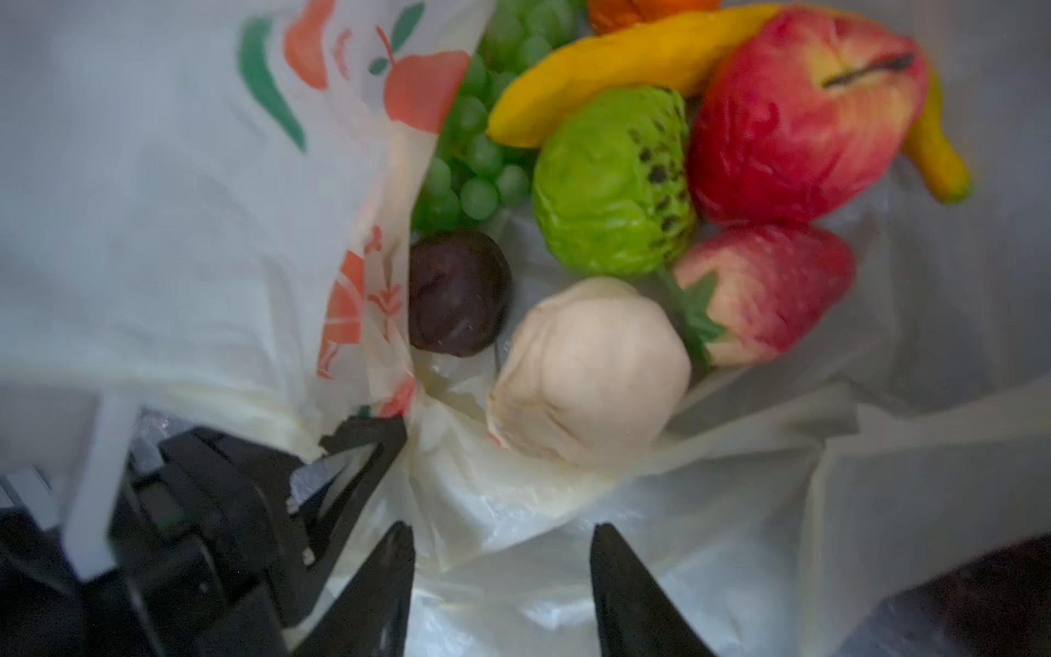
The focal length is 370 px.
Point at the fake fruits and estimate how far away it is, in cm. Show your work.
Location: (614, 188)
Edges: (532, 191), (686, 177)
Apparent span = sqrt((686 - 532)^2 + (191 - 177)^2) = 155 px
True span ≈ 5.8 cm
Depth = focal length * true span / apparent span = 370 * 5.8 / 155 = 13.8 cm
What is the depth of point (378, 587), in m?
0.07
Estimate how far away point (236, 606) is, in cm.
9.6
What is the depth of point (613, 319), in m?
0.12
